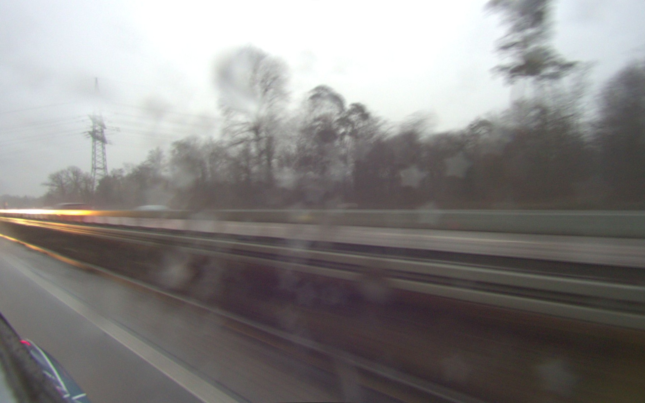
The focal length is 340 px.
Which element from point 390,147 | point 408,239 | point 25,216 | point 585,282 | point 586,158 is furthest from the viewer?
point 390,147

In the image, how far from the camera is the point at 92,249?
982 centimetres

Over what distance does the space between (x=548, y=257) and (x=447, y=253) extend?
1004 mm

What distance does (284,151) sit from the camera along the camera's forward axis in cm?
5168

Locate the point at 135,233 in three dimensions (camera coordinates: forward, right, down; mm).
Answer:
(8225, -4468, 797)

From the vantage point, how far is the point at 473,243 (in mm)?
3404

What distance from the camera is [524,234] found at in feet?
9.55

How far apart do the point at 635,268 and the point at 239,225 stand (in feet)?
16.8

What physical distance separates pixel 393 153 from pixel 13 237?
31.1 metres

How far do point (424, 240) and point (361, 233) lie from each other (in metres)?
0.78

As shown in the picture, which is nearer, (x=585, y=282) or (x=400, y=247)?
(x=585, y=282)

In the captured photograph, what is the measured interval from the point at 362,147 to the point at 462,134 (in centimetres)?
1840

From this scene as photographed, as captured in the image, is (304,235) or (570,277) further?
(304,235)

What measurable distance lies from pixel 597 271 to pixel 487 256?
0.95m

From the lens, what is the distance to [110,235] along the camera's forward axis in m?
9.32

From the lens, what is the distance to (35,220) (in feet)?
60.3

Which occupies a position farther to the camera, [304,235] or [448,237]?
[304,235]

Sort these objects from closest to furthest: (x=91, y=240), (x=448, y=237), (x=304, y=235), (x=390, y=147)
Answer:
1. (x=448, y=237)
2. (x=304, y=235)
3. (x=91, y=240)
4. (x=390, y=147)

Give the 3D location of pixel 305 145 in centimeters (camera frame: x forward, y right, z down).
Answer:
(5003, -177, -800)

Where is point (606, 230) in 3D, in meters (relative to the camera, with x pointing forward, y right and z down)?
(2.65, 2.28, 0.23)

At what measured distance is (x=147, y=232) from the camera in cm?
856

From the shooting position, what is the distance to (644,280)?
103 inches

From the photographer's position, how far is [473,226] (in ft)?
10.7
